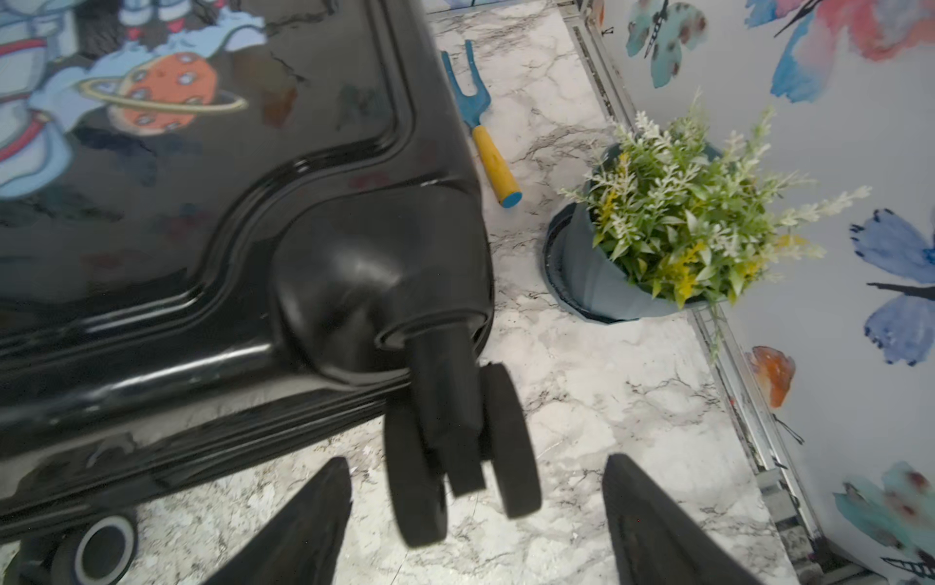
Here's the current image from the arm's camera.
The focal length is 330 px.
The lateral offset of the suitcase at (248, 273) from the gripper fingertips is 72 mm left.
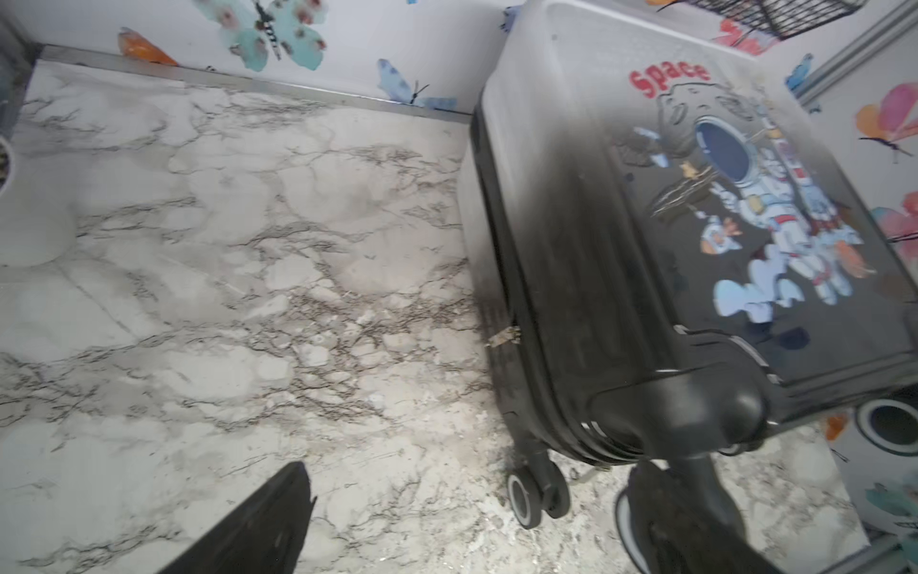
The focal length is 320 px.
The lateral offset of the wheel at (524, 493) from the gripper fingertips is 65 mm right.
